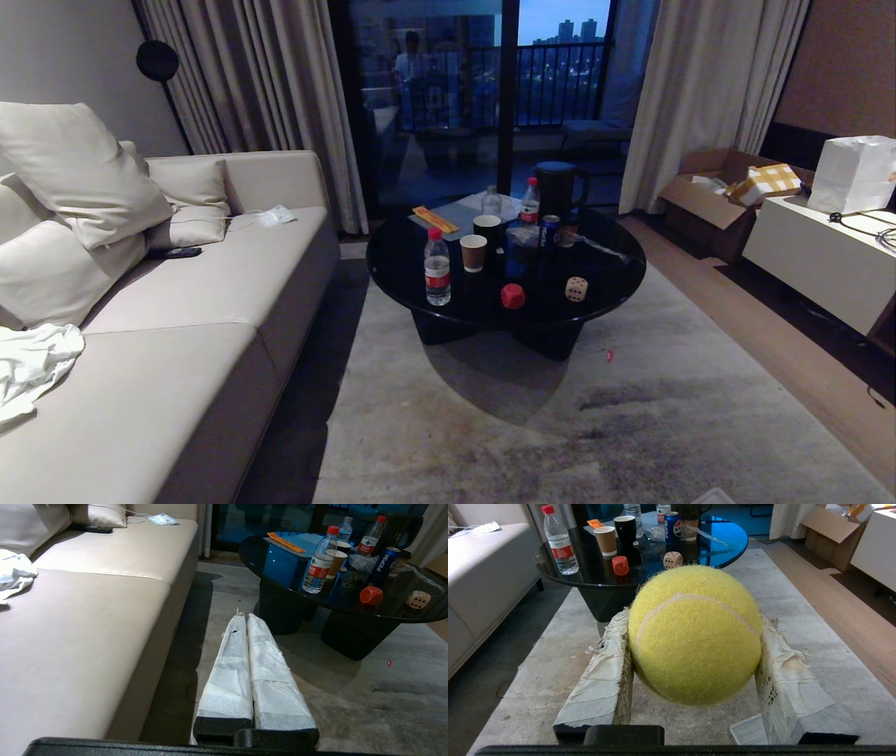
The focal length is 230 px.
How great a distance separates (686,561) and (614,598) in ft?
1.654

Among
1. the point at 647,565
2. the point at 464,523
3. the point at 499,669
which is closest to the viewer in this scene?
the point at 647,565

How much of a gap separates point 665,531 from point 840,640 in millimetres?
951

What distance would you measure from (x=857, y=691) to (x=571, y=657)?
1.210 m

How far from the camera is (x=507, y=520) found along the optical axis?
136.8 centimetres

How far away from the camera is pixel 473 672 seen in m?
1.048

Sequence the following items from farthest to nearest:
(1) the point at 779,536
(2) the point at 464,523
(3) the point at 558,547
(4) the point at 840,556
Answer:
(1) the point at 779,536 → (4) the point at 840,556 → (2) the point at 464,523 → (3) the point at 558,547

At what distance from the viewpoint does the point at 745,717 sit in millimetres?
800

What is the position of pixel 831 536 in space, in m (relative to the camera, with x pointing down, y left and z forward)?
(-0.644, -1.100, 1.558)

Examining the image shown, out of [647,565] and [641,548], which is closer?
[647,565]

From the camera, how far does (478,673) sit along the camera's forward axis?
3.408 ft

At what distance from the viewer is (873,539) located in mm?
1289

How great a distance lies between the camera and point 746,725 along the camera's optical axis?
773 millimetres

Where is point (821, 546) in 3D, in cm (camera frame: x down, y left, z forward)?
(-65.0, -116.3, 176.5)

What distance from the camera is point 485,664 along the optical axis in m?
1.081

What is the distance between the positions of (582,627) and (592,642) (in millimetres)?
150

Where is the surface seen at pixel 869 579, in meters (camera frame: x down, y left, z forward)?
(-0.339, -1.317, 1.507)

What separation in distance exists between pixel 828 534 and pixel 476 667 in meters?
2.248

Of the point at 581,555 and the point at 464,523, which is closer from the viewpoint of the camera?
the point at 581,555

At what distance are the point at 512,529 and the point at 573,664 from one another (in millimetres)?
886

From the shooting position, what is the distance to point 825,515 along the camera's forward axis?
1.665 m

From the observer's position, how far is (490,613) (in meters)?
1.038

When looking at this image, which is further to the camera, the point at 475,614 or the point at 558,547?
the point at 475,614
